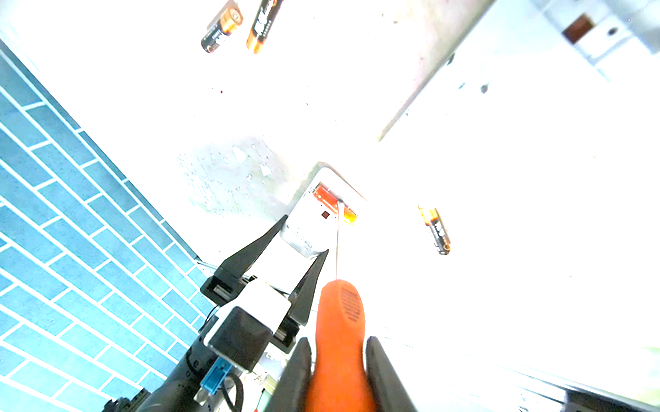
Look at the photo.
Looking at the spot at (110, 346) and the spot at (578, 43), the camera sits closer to the spot at (578, 43).
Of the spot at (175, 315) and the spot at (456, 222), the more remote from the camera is the spot at (175, 315).
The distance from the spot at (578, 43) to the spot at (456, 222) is 4.2in.
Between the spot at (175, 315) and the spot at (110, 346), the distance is 5.6in.
